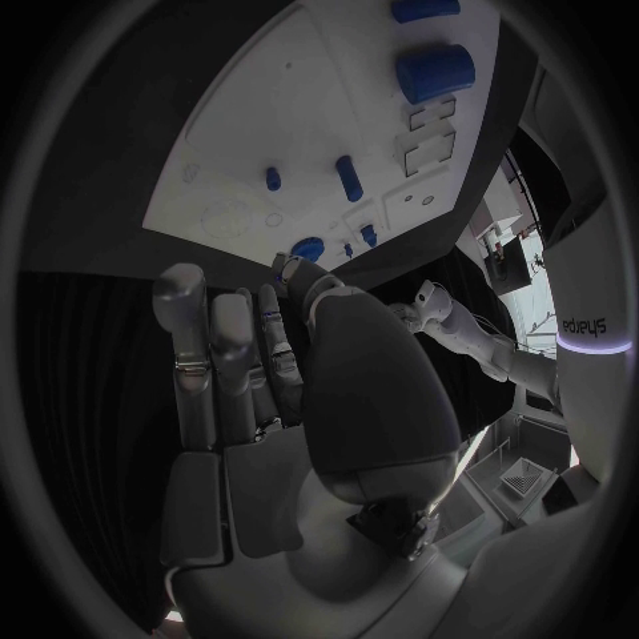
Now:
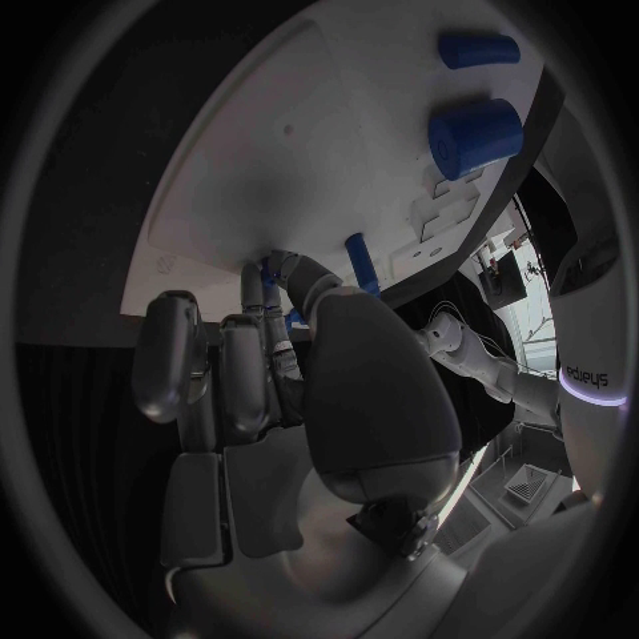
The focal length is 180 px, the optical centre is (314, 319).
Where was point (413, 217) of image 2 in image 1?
[397, 152]
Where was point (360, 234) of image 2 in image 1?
[348, 158]
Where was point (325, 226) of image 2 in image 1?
[318, 145]
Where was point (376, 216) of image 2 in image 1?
[360, 142]
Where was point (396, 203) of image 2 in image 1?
[379, 136]
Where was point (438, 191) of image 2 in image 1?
[414, 123]
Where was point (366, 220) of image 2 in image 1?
[353, 147]
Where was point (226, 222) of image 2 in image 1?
[245, 130]
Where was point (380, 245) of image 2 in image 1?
[371, 181]
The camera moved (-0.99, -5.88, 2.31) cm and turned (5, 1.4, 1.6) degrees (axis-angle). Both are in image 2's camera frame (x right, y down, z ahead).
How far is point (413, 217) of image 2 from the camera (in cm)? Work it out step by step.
In image 1: (397, 152)
Lens distortion: too large to triangulate
Estimated depth ≈ 15.0 cm
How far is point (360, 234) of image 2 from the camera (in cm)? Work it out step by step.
In image 1: (348, 158)
Lens distortion: too large to triangulate
Estimated depth ≈ 13.4 cm
